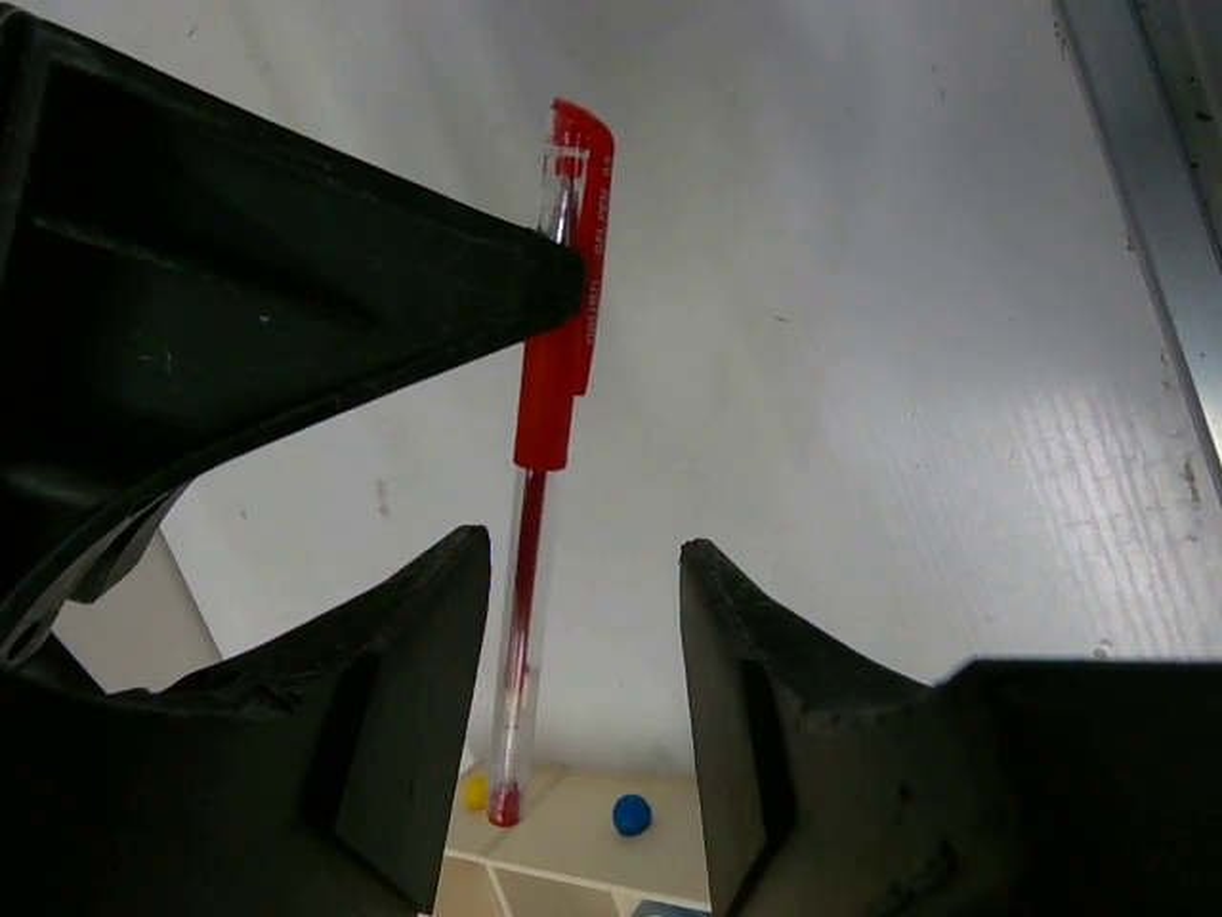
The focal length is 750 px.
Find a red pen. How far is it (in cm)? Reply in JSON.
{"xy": [579, 157], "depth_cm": 12.7}
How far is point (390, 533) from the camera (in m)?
0.459
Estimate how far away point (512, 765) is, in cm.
16.3
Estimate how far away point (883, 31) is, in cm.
23.5
